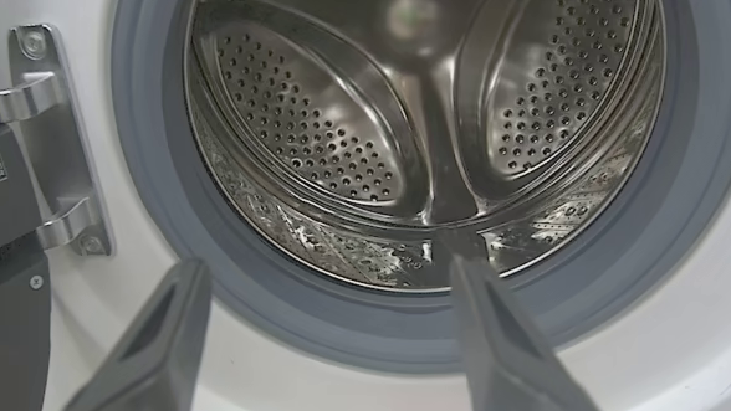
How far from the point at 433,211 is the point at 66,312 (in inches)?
19.71

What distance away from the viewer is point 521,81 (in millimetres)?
726

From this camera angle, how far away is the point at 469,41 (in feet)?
2.32

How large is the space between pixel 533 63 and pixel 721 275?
40.8 cm

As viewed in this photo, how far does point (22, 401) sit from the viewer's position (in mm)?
326

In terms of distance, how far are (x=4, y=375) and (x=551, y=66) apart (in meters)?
0.62

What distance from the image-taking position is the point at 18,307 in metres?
0.32

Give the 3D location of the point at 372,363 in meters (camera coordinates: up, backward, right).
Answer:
(-0.107, -0.408, 0.004)

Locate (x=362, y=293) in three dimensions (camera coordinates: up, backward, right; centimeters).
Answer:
(-6.9, -47.1, -0.3)

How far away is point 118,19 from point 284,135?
1.495ft

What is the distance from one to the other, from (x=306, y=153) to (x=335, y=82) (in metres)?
0.10

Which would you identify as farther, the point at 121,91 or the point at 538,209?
the point at 538,209

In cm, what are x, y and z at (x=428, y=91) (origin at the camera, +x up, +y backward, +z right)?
(13.3, -73.2, 7.2)

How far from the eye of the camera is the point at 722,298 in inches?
14.57

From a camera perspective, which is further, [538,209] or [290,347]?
[538,209]

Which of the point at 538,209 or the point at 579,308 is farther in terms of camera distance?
the point at 538,209

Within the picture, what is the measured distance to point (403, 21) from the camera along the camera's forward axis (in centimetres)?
70.1

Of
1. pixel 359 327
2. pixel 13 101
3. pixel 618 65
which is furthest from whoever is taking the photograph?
pixel 618 65

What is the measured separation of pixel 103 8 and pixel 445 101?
473 mm

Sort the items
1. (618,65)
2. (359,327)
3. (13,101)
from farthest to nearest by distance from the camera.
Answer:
(618,65)
(359,327)
(13,101)

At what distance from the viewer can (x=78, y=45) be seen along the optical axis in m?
0.34

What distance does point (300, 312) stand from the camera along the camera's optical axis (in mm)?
400

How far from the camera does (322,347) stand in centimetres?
40.6
